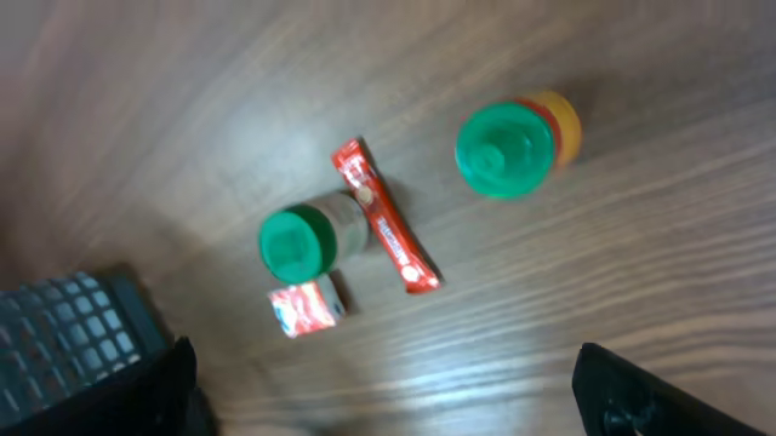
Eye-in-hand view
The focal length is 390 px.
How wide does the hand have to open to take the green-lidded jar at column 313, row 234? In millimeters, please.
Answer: Looks like 61 millimetres.
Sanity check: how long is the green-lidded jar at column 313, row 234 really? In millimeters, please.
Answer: I'd guess 97 millimetres.
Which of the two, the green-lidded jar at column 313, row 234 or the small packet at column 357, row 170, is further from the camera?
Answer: That would be the small packet.
